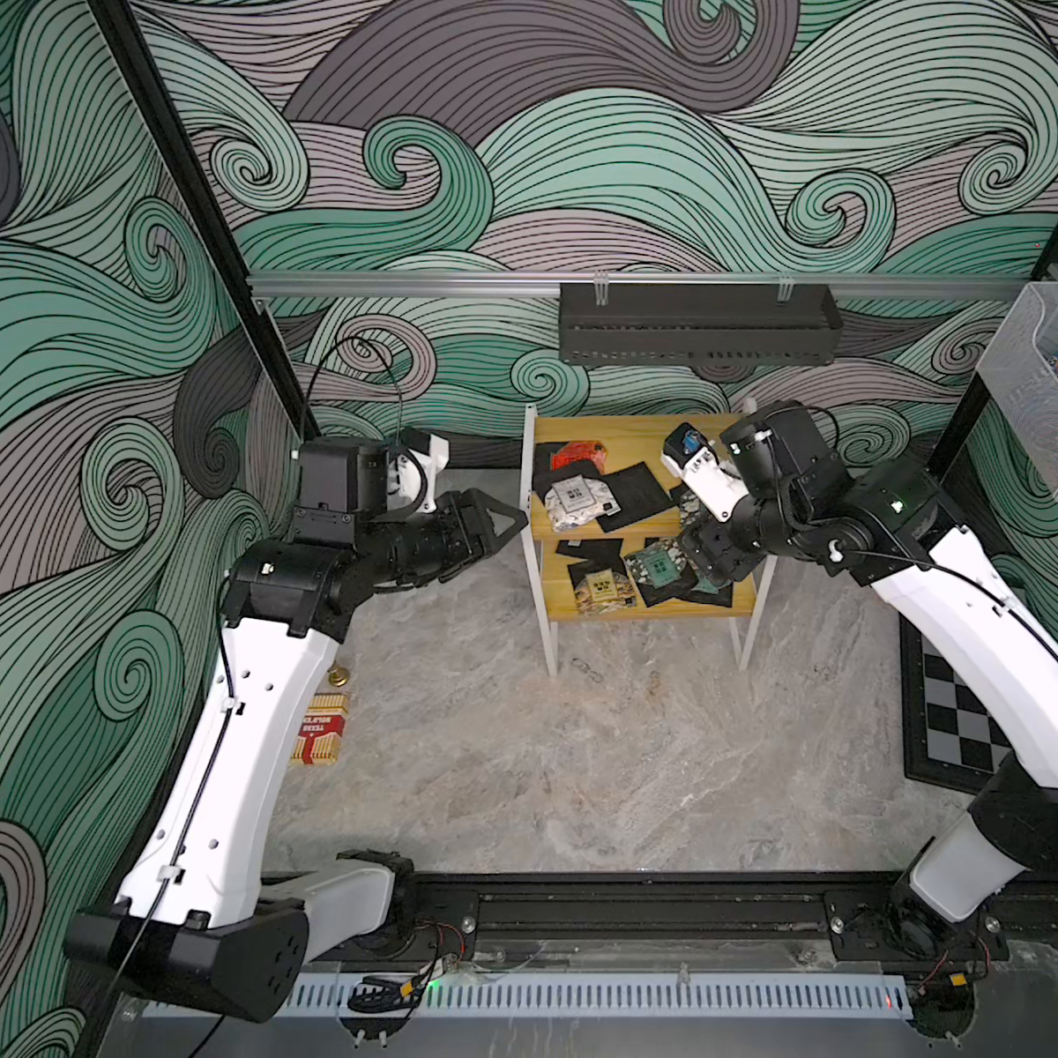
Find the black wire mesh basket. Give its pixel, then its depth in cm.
(610, 324), 97.1 cm
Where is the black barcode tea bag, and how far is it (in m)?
(598, 559), 0.901 m
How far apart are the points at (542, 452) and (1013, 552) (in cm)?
80.7
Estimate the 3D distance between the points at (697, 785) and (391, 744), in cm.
42.7
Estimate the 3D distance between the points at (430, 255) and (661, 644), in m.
0.69
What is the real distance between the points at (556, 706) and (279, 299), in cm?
76.5
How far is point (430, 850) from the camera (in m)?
0.81
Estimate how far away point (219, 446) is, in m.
0.94
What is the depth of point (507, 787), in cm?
85.7
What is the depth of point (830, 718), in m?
0.92
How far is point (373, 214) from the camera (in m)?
0.91
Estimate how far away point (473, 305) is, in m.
1.03
